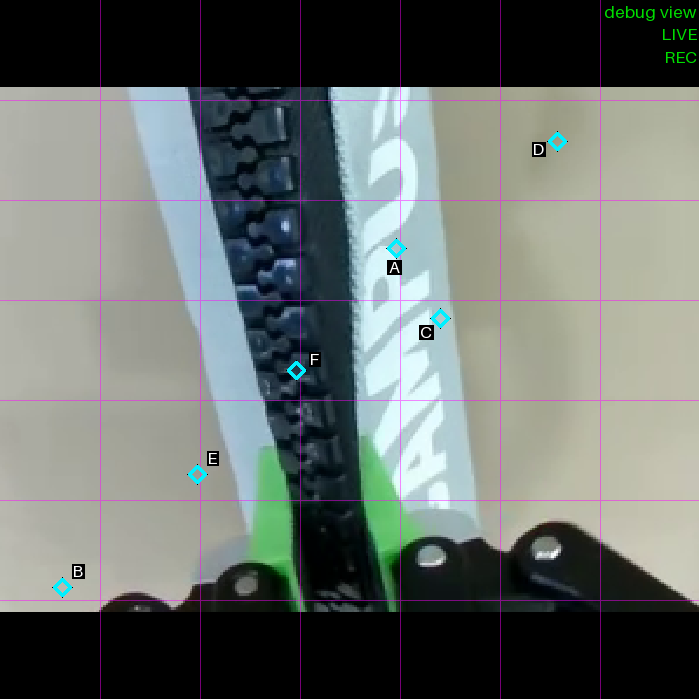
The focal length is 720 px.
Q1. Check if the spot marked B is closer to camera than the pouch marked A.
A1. no

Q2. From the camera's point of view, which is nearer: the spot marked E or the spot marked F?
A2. spot marked F

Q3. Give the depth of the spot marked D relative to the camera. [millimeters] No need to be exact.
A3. 199

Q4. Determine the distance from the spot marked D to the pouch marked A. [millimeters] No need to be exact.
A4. 67

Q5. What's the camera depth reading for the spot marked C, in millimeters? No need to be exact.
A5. 191

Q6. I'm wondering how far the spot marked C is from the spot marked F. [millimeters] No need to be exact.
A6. 83

